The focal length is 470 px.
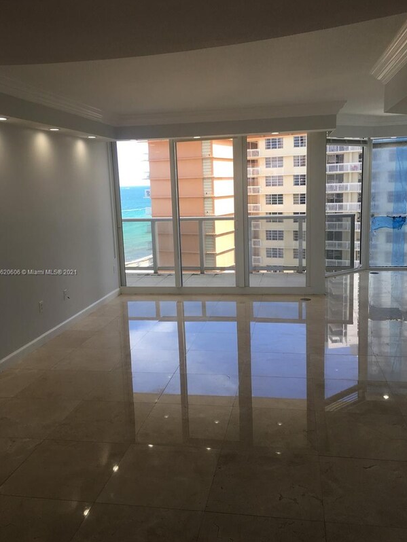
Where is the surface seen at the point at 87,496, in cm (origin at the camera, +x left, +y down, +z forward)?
(62, 121, 251)

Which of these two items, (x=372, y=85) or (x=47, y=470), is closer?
(x=47, y=470)

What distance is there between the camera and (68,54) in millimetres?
2302

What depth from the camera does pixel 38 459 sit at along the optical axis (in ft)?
9.46

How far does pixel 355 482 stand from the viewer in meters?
2.54

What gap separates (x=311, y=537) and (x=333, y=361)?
2227 millimetres

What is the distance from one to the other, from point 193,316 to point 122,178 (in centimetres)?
252

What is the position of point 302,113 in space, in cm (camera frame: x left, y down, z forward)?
(-127, -203, 603)

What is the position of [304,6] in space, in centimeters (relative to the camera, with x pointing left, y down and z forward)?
(-38, -100, 176)

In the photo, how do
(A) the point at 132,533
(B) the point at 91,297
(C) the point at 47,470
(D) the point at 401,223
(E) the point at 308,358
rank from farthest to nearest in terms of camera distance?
1. (D) the point at 401,223
2. (B) the point at 91,297
3. (E) the point at 308,358
4. (C) the point at 47,470
5. (A) the point at 132,533

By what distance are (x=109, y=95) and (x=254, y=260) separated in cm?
322

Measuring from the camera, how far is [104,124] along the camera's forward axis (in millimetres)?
6123

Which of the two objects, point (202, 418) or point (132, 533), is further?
point (202, 418)

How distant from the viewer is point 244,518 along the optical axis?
2305 mm

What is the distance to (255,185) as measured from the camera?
6.79 metres

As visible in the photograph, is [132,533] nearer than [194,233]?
Yes

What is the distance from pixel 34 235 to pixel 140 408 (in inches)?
91.2

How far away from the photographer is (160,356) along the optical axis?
4.55 meters

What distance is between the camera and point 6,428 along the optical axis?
10.7 feet

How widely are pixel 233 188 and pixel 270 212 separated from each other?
66 cm

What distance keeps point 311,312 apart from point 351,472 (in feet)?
11.0

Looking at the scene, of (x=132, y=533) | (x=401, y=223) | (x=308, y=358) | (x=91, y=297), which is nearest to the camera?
(x=132, y=533)

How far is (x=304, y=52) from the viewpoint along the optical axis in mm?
3608
